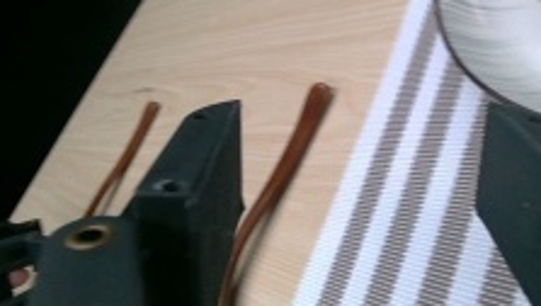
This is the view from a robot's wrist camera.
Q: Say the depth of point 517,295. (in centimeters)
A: In this image, the depth of point 517,295 is roughly 16 cm.
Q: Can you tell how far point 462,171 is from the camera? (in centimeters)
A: From the viewpoint of this photo, point 462,171 is 20 cm away.
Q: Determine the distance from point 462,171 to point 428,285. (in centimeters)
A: Point 462,171 and point 428,285 are 4 cm apart.
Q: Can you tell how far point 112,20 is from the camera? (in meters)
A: The range from the camera to point 112,20 is 1.28 m.
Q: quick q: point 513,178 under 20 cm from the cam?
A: yes
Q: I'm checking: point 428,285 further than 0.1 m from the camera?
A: yes
